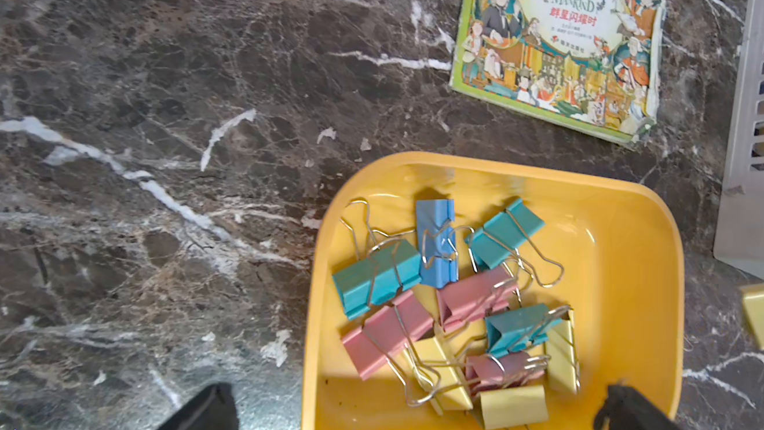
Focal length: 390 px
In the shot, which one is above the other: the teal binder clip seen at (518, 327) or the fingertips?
In the shot, the teal binder clip seen at (518, 327) is above the fingertips.
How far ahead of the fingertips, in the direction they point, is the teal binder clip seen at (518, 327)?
Approx. 128 mm.
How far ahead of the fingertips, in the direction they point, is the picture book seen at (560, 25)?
Approx. 263 mm.
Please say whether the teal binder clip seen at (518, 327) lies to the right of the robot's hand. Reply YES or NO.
YES
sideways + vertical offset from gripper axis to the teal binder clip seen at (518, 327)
You'd move 66 mm right and 107 mm down.
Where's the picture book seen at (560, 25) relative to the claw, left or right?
Right, no doubt.
